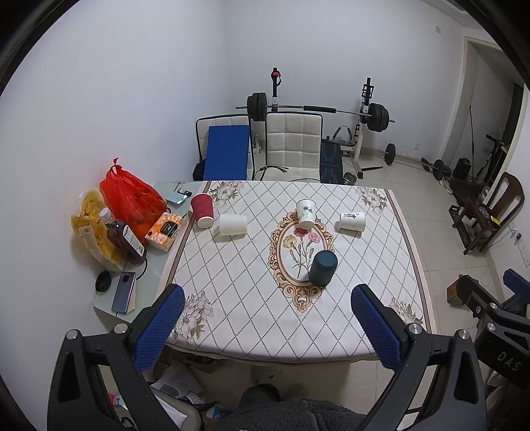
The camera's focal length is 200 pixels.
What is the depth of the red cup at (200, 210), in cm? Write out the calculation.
Real size ≈ 7.7 cm
Endpoints: (192, 212), (213, 209)
Apparent size = √((213 − 192)² + (212 − 209)²) = 21 px
Distance from the camera = focal length × real size / apparent size = 200 × 7.7 / 21 = 73.3 cm
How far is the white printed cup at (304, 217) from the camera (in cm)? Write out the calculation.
Real size ≈ 10.7 cm
Endpoints: (304, 229), (306, 199)
Apparent size = √((306 − 304)² + (229 − 199)²) = 30 px
Distance from the camera = focal length × real size / apparent size = 200 × 10.7 / 30 = 71.3 cm
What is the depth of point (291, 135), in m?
1.33
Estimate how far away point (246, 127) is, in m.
1.25
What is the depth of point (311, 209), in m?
0.69
